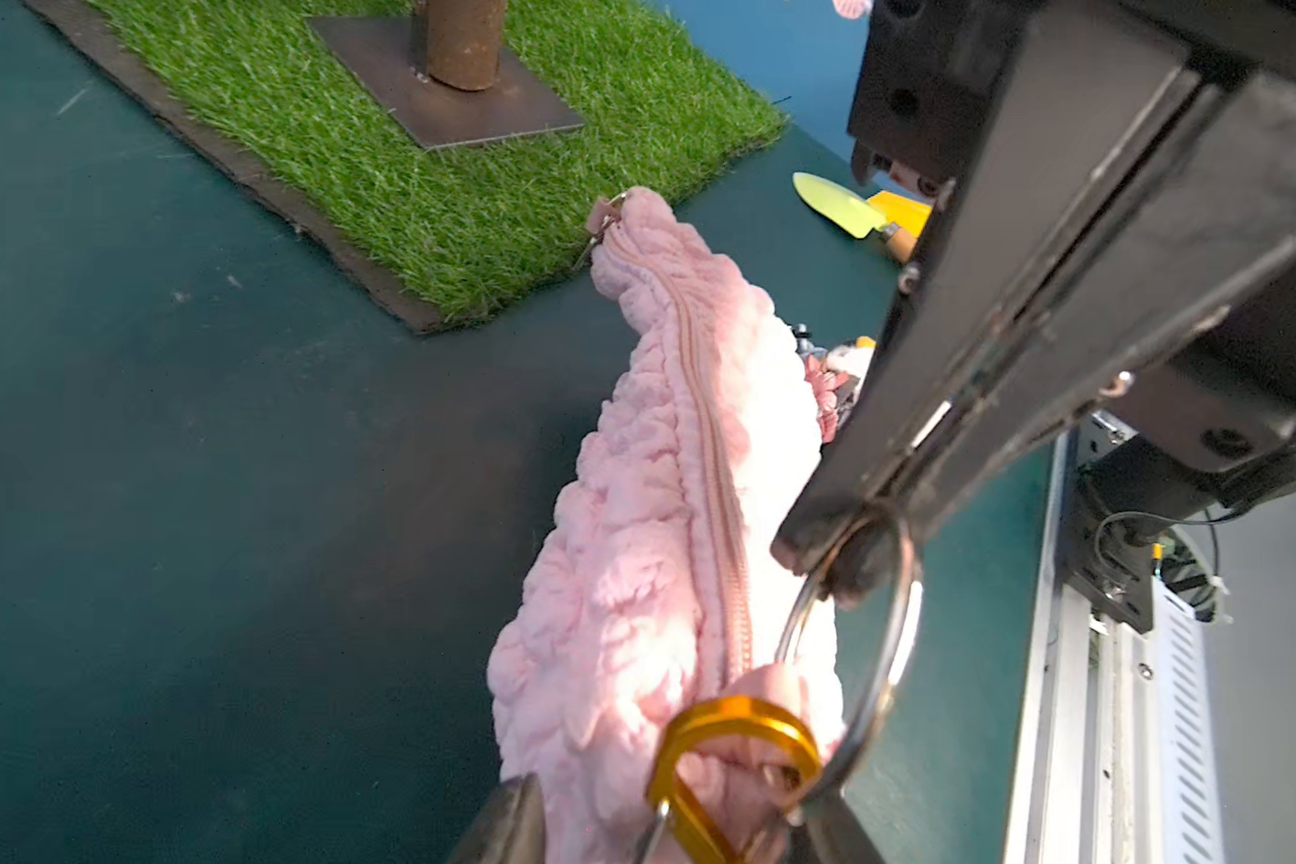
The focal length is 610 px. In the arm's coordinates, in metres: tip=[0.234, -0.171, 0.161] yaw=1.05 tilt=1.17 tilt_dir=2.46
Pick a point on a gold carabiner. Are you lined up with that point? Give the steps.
Gold carabiner: pixel (736, 716)
Where the gripper would land if lowered straight down: (660, 777)
Gap right in the picture ≈ 0.009 m
Gap up in the picture ≈ 0.007 m
Picture right, in the arm's axes = (cos(yaw), sin(yaw)) = (cos(1.05), sin(1.05)) = (0.498, 0.867)
Picture up, in the arm's axes = (-sin(yaw), cos(yaw)) = (-0.867, 0.498)
Move = gap right × picture right + gap up × picture up = 0.009 × (0.498, 0.867) + 0.007 × (-0.867, 0.498) = (-0.002, 0.011) m
Target = tip + move = (0.234, -0.171) + (-0.002, 0.011) = (0.232, -0.160) m
Distance to move = √((-0.002)² + 0.011²) = 0.011 m
Lined up (within 0.02 m)? 0.011 < 0.02, so yes
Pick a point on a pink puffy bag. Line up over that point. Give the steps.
Pink puffy bag: pixel (693, 472)
Where the gripper would land if lowered straight down: (660, 777)
Gap right in the picture ≈ 0.016 m
Gap up in the picture ≈ 0.071 m
Picture right, in the arm's axes = (cos(yaw), sin(yaw)) = (cos(1.05), sin(1.05)) = (0.498, 0.867)
Picture up, in the arm's axes = (-sin(yaw), cos(yaw)) = (-0.867, 0.498)
Move = gap right × picture right + gap up × picture up = 0.016 × (0.498, 0.867) + 0.071 × (-0.867, 0.498) = (-0.054, 0.049) m
Target = tip + move = (0.234, -0.171) + (-0.054, 0.049) = (0.180, -0.122) m
Distance to move = √((-0.054)² + 0.049²) = 0.073 m
Lined up before moving (within 0.02 m)? 0.073 ≥ 0.02, so no
